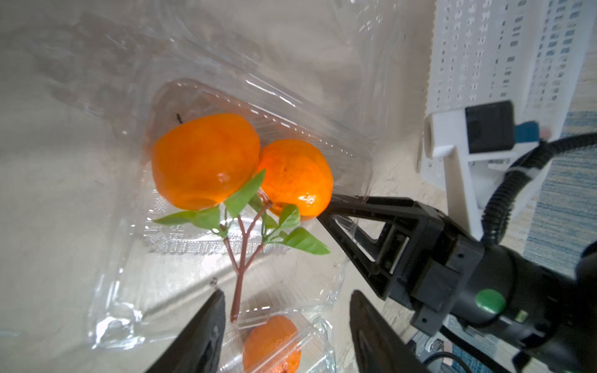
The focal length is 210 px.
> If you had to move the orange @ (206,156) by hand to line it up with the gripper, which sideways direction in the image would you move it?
right
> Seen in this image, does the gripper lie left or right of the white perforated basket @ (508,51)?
left
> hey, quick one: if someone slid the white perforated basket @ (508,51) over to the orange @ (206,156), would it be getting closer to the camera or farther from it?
closer
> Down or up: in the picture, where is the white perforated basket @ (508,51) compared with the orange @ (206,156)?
up
